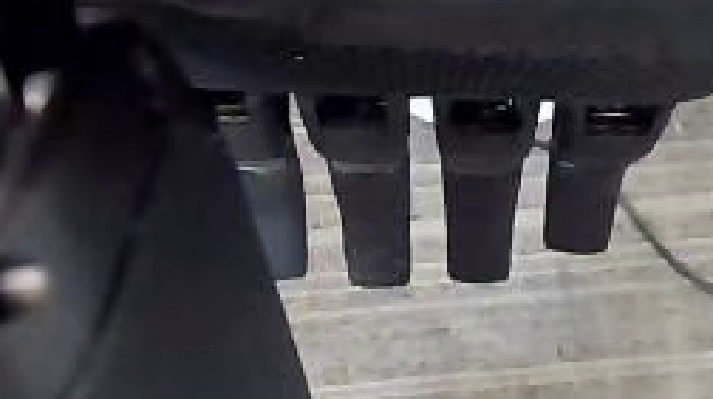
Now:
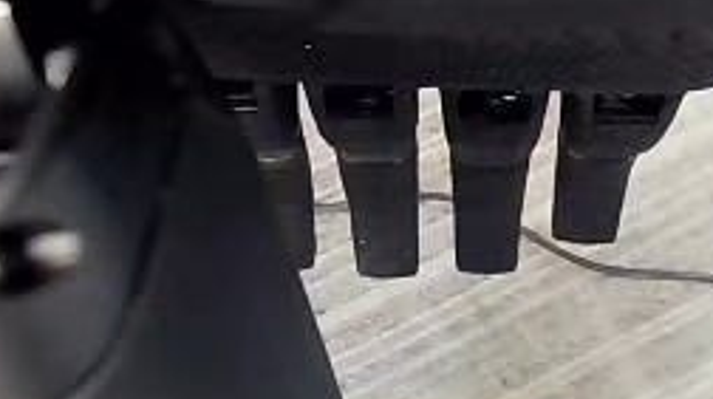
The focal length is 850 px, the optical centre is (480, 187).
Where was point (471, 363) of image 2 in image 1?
[535, 321]
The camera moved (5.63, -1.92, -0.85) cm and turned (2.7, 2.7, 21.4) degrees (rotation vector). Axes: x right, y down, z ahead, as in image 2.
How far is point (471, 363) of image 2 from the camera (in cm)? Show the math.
Match in image 1: (535, 321)
Lens distortion: small
With the camera's turn undone = (535, 321) rotated by (-2.7, -2.7, -21.4) degrees = (549, 339)
Shift in x = 549 - 471 = 78 px
Pixels from centre = 549 - 480 = 69 px
Depth = (focal length * move right - pixels from centre * move ahead) / shift = (850 * 5.63 - 69 * (-0.85)) / 78 = (4785.5 - (-58.65)) / 78 = 4844.15 / 78 = 62.1 cm
